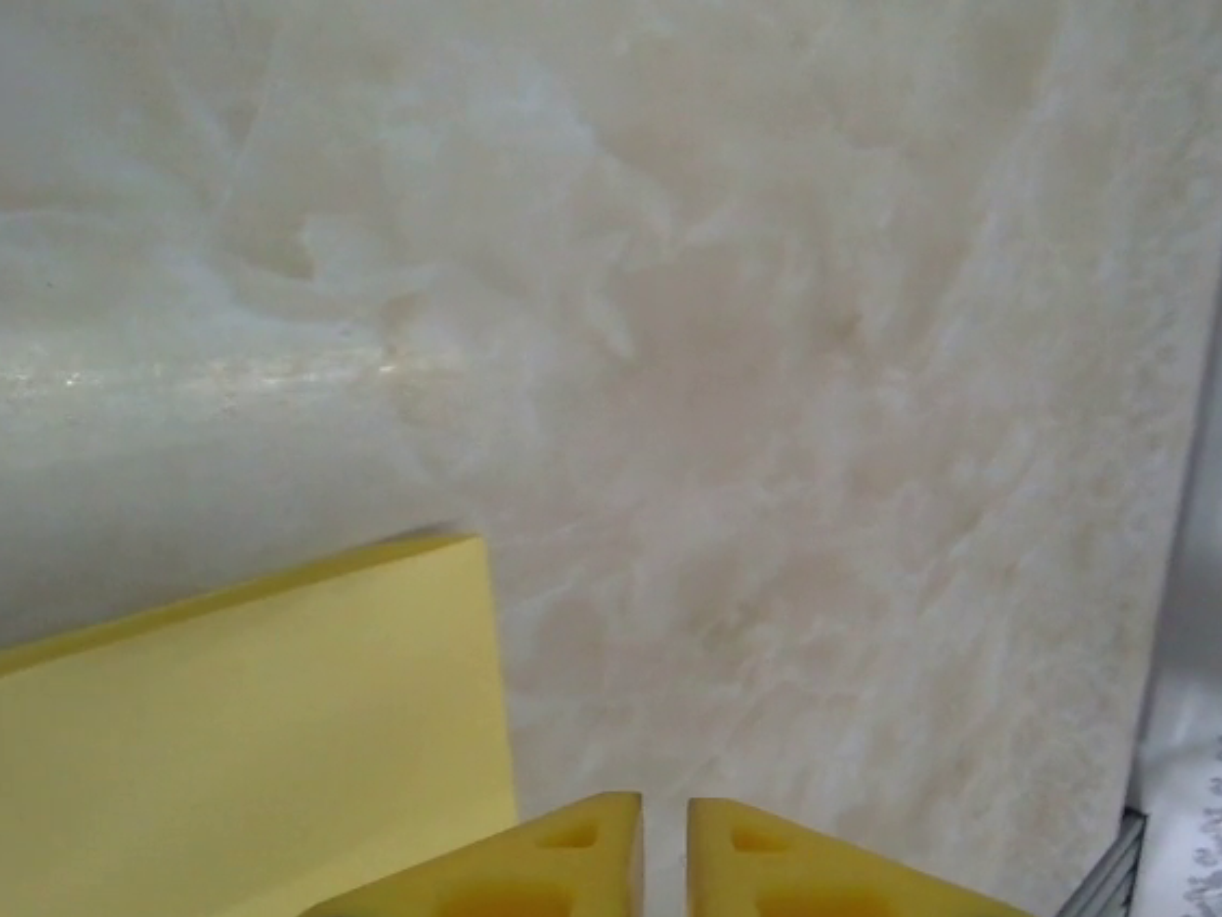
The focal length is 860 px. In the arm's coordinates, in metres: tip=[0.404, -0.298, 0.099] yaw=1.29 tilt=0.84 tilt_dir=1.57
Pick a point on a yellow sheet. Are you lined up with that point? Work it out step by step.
Yellow sheet: pixel (209, 764)
Going straight down, the gripper lands at: (352, 660)
Offset right in the picture ≈ -0.023 m
Offset up in the picture ≈ -0.011 m
Picture right, in the arm's axes = (cos(yaw), sin(yaw)) = (cos(1.29), sin(1.29)) = (0.277, 0.961)
Picture up, in the arm's axes = (-sin(yaw), cos(yaw)) = (-0.961, 0.277)
Move = offset right × picture right + offset up × picture up = -0.023 × (0.277, 0.961) + (-0.011) × (-0.961, 0.277) = (0.004, -0.025) m
New position = tip + move = (0.404, -0.298) + (0.004, -0.025) = (0.408, -0.323) m
Length of the move = √(0.004² + (-0.025)²) = 0.025 m
Lined up (within 0.02 m)? 0.025 ≥ 0.02, so no
